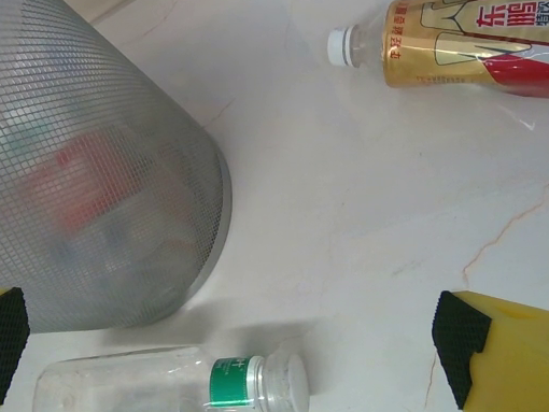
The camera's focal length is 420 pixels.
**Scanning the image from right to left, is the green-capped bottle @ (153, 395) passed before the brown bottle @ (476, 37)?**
no

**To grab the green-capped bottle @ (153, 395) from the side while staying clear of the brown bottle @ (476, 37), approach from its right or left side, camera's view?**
left

